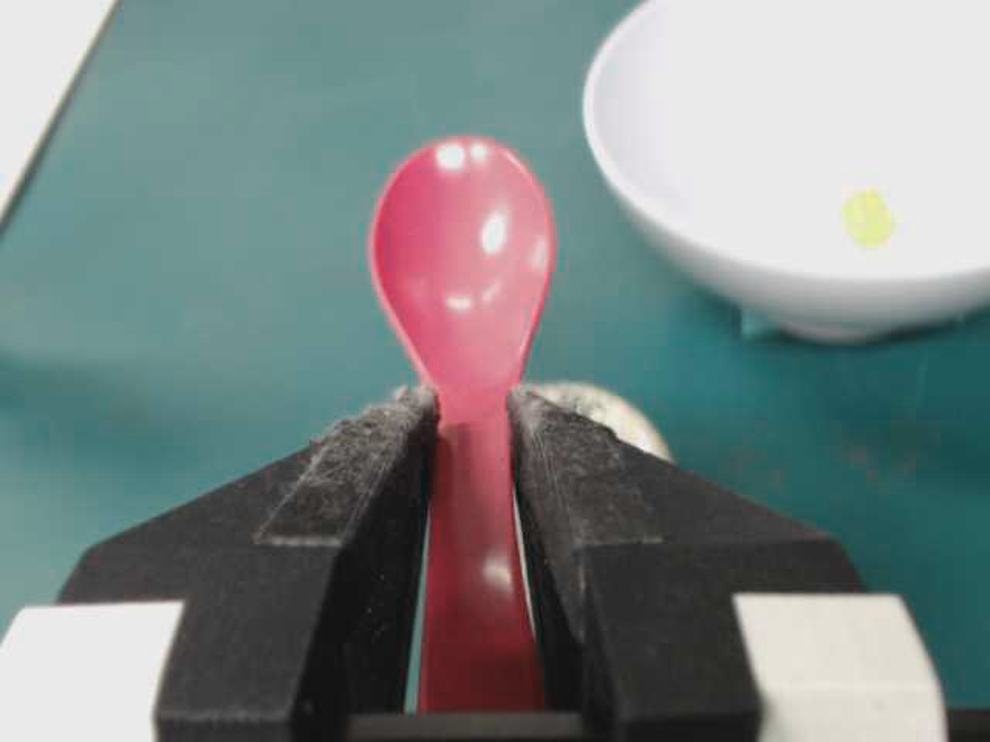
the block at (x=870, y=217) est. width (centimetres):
1.5
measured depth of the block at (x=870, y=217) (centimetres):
32.1
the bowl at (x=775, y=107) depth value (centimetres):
34.7
